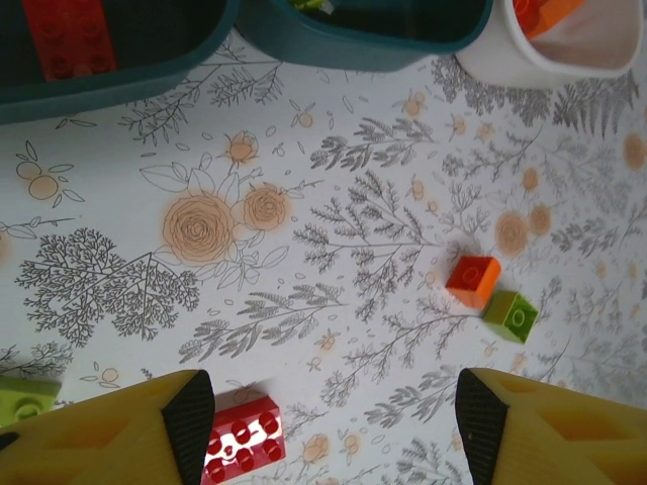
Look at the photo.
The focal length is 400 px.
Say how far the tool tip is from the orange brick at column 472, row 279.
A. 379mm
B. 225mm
B.
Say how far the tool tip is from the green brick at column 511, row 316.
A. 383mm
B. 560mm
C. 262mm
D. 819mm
C.
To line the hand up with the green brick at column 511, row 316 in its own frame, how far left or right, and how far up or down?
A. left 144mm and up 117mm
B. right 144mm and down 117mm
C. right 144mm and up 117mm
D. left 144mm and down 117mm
B.
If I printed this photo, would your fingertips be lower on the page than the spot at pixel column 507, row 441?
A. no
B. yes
A.
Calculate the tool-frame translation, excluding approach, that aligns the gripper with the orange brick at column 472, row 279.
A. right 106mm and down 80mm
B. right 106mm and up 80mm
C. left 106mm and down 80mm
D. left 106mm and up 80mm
A.
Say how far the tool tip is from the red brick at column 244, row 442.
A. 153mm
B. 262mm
A.
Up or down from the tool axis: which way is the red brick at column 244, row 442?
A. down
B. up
A.
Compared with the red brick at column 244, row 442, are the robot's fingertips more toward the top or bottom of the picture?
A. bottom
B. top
B.
